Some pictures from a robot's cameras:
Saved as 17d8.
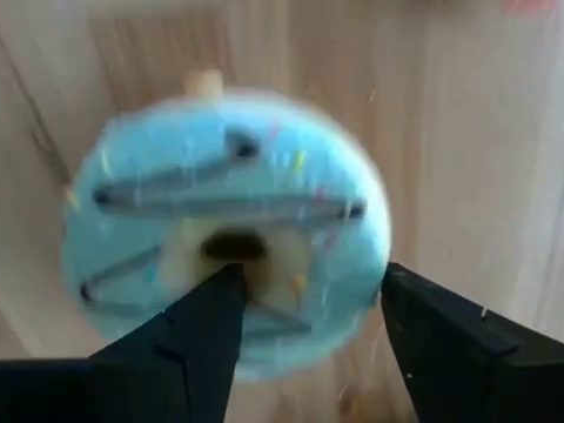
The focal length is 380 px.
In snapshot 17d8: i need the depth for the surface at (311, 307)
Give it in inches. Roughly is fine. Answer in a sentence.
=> Seen from the camera, the surface at (311, 307) lies at a depth of 4 inches.
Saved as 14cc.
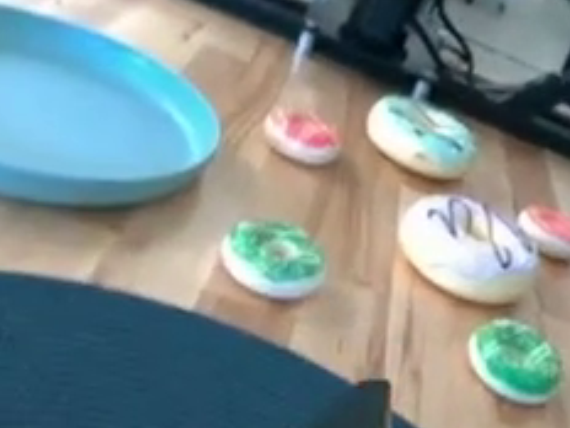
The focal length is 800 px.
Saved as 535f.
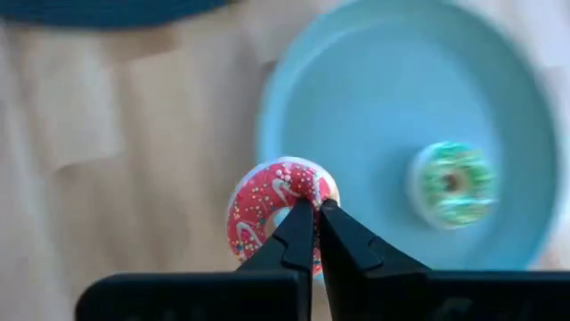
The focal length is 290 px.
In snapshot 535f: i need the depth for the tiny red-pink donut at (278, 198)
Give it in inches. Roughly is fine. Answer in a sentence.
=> The depth of the tiny red-pink donut at (278, 198) is 4 inches.
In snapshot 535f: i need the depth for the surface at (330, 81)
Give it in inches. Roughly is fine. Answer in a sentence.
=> From where the picture was taken, the surface at (330, 81) is about 7 inches away.
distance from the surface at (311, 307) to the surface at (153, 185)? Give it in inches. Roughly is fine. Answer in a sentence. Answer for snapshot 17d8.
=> The estimated distance from the surface at (153, 185) to the surface at (311, 307) is 2 inches.
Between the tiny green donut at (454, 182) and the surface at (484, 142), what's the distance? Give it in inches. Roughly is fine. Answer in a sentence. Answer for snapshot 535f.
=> The surface at (484, 142) lies at a distance from the tiny green donut at (454, 182) of about 2 inches.
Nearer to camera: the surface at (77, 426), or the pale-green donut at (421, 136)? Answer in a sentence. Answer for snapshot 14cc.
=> Comparing the surface at (77, 426) and the pale-green donut at (421, 136), the smaller distance from the camera belongs to the surface at (77, 426).
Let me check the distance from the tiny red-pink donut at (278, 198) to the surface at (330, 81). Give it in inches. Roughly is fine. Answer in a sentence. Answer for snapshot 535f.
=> A string stretched from the tiny red-pink donut at (278, 198) to the surface at (330, 81) would measure 4 inches.
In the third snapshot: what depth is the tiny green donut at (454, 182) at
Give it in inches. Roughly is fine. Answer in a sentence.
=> The image puts the tiny green donut at (454, 182) at a depth of 7 inches.
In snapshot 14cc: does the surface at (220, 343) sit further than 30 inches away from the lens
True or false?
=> False
